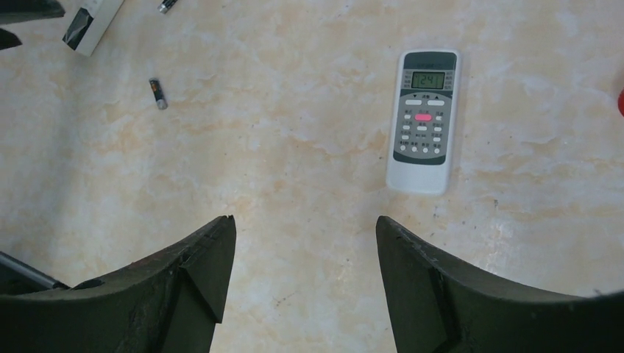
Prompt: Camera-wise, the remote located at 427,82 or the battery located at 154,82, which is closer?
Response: The remote is closer.

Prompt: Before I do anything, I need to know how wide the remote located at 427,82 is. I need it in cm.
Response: It measures about 5.3cm.

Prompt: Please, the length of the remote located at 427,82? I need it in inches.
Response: That's around 5.2in.

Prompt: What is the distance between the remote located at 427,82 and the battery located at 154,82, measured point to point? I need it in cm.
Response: That's roughly 32.1cm.

